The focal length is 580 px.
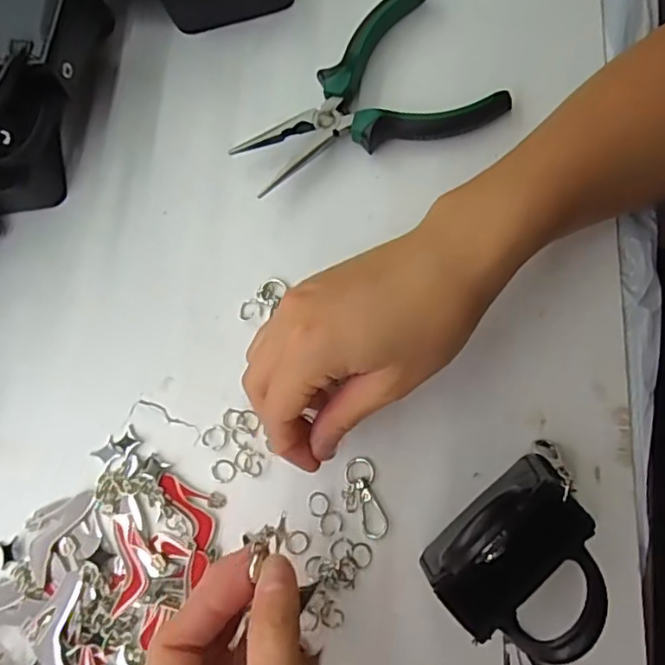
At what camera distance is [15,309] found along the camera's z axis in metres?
0.357

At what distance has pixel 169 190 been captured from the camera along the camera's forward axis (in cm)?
35.1

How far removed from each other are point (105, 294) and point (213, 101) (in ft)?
0.435

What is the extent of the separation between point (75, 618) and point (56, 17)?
303 mm

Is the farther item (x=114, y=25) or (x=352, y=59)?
(x=114, y=25)

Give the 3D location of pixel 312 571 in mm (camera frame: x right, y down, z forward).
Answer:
(-8, 120, 307)

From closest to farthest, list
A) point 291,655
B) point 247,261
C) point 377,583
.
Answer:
1. point 291,655
2. point 377,583
3. point 247,261

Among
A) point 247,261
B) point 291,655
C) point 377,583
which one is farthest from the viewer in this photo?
point 247,261

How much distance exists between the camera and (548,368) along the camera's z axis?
303 millimetres

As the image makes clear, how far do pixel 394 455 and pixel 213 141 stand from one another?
213 mm

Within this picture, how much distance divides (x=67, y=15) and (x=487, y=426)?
12.27 inches

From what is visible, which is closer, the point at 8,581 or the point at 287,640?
the point at 287,640

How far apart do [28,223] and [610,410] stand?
348 millimetres

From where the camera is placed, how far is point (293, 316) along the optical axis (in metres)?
0.248

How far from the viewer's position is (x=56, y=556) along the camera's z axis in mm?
327

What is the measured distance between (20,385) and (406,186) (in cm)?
24.7

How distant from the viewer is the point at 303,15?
0.358 meters

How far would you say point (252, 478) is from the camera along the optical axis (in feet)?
1.049

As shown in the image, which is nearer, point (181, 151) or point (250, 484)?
point (250, 484)

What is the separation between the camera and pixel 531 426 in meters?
0.301

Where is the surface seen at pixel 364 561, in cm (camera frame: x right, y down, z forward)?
(1.9, 11.6, 30.5)

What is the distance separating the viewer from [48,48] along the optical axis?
0.979ft

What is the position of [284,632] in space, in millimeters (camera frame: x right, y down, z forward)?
(-15, 108, 222)
